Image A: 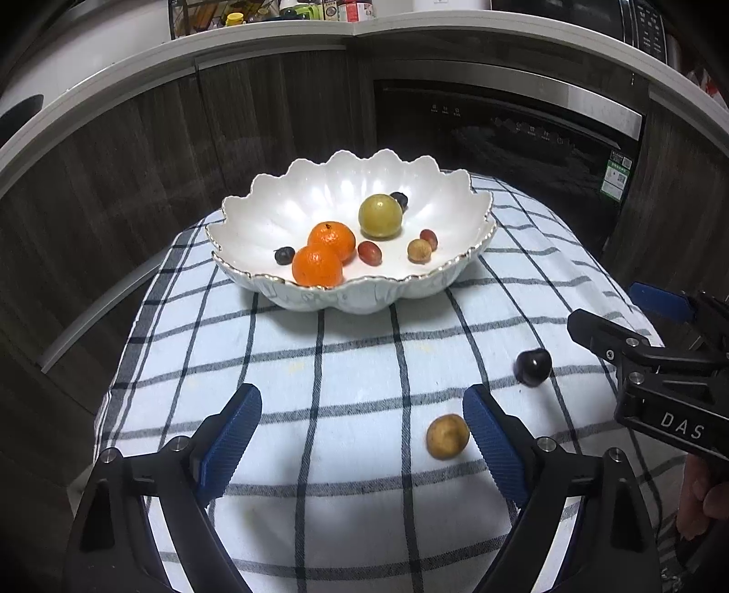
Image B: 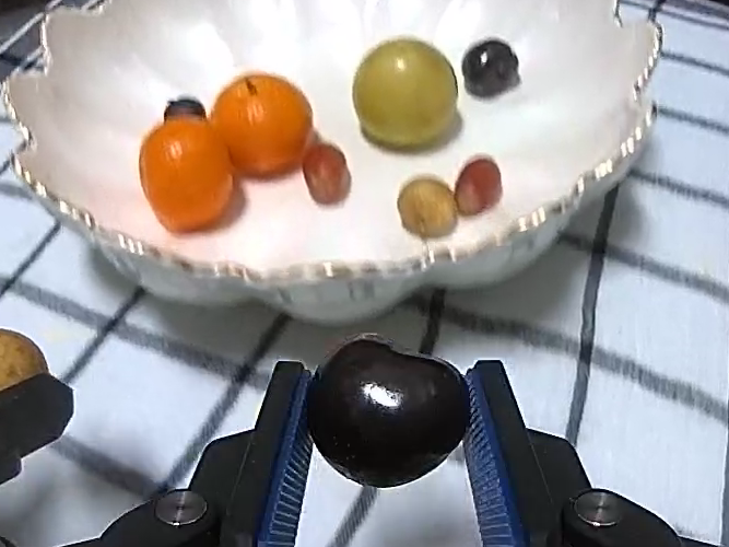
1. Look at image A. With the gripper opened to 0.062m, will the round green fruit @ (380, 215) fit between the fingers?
Yes
